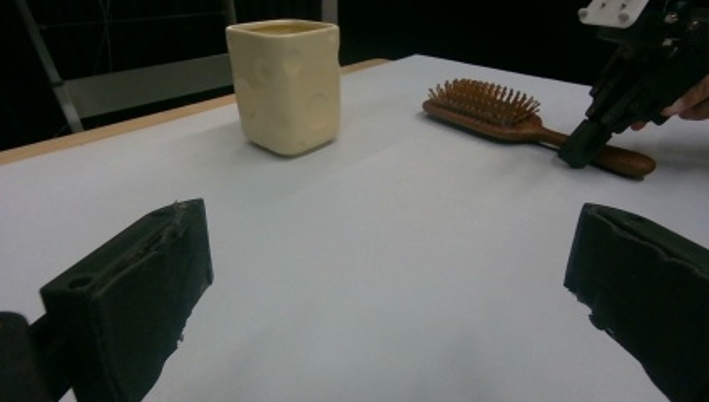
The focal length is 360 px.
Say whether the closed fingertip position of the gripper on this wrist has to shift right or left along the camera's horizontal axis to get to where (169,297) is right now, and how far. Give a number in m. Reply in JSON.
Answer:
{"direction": "left", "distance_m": 0.048}

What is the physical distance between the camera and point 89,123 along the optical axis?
1526mm

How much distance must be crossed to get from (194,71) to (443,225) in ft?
5.779

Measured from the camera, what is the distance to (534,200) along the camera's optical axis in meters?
0.292

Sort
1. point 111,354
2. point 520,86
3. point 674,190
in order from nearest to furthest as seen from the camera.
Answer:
point 111,354
point 674,190
point 520,86

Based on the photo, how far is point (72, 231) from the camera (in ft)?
0.821

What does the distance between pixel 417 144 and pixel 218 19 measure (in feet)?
6.055

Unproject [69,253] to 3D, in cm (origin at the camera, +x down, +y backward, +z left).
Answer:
(3.4, -23.2, 18.4)

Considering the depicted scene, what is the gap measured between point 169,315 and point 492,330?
0.538ft

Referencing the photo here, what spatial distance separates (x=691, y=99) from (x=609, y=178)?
8.2 cm

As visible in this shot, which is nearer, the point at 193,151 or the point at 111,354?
the point at 111,354

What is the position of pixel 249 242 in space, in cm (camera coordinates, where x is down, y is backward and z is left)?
(2.7, -24.5, 7.1)

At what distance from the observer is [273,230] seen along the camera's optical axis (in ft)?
0.841

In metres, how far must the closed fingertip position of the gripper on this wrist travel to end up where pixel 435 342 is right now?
0.098

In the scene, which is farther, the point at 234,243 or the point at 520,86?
the point at 520,86

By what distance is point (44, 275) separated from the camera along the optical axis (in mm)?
216

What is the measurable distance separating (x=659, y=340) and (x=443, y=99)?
38.2 centimetres

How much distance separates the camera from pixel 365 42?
1.553 metres

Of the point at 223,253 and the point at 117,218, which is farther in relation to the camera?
the point at 117,218

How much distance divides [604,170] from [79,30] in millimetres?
1869

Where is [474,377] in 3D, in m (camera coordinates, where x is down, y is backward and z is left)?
(0.081, -0.166, -0.055)

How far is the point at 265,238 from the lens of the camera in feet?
0.813

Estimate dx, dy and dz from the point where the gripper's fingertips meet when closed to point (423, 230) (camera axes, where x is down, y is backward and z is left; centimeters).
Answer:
(1.3, -14.5, -4.0)

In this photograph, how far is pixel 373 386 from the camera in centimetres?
16.3

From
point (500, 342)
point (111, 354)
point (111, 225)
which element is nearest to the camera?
point (111, 354)

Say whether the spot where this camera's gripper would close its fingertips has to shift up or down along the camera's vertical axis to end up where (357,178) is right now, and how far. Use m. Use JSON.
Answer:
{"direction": "up", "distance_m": 0.028}

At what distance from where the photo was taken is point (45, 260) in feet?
0.744
